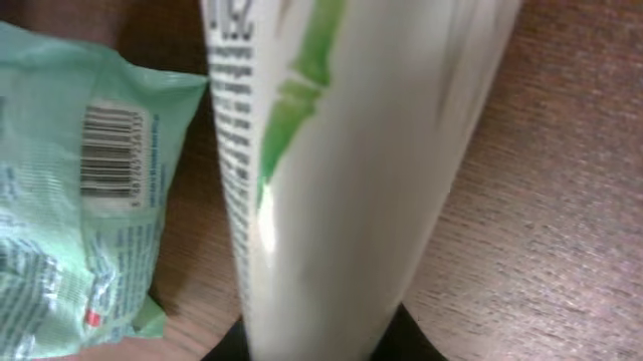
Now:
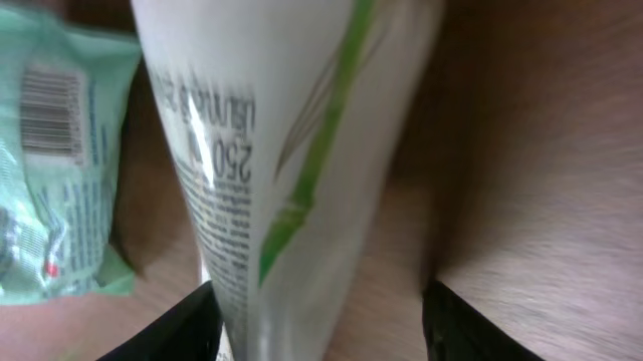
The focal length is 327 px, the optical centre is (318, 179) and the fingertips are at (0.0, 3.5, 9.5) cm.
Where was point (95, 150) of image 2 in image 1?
[154, 190]
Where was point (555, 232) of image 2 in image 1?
out of view
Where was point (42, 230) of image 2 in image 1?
[86, 276]
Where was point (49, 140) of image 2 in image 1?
[108, 181]
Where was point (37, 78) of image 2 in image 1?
[100, 115]
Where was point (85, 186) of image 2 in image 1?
[140, 228]
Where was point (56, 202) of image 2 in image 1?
[108, 246]
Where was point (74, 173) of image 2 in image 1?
[130, 216]
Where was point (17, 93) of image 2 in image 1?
[78, 132]
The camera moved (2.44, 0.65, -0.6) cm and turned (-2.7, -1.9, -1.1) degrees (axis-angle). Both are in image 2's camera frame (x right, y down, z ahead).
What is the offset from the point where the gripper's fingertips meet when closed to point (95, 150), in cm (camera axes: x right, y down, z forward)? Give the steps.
Same point in image 1: (154, 190)
Lens distortion: small
Corrected for the turn = (154, 190) rotated by (2.7, 1.9, 1.1) degrees = (167, 172)
Parallax in x = 167 - 95 = 72 px
Pixels from centre = 167 - 318 = -151 px
Depth = (focal length · move right - pixels from centre · move ahead) / parallax = (327 · 2.44 - (-151) · (-0.6)) / 72 = (797.88 - 90.6) / 72 = 707.28 / 72 = 9.8 cm
Right of the camera = (x - centre x) · depth / focal length = (95 - 318) · 9.8 / 327 = -6.7 cm
Down from the camera = (y - centre y) · depth / focal length = (150 - 179) · 9.8 / 327 = -0.9 cm
From the fingertips = (right, down, depth) - fingertips = (-6.7, -0.9, 9.8) - (0.0, 3.5, 9.5) = (-6.7, -4.4, 0.3) cm
Between the fingers? no
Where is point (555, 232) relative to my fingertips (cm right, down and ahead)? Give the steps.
Same point in image 1: out of view, so can't triangulate
Depth by eye ≈ 8.1 cm
Right of the camera = (x - centre x) · depth / focal length = (555 - 318) · 8.1 / 327 = 5.9 cm
Down from the camera = (y - centre y) · depth / focal length = (232 - 179) · 8.1 / 327 = 1.3 cm
From the fingertips = (right, down, depth) - fingertips = (5.9, 1.3, 8.1) - (0.0, 3.5, 9.5) = (5.9, -2.2, -1.4) cm
Between the fingers? no
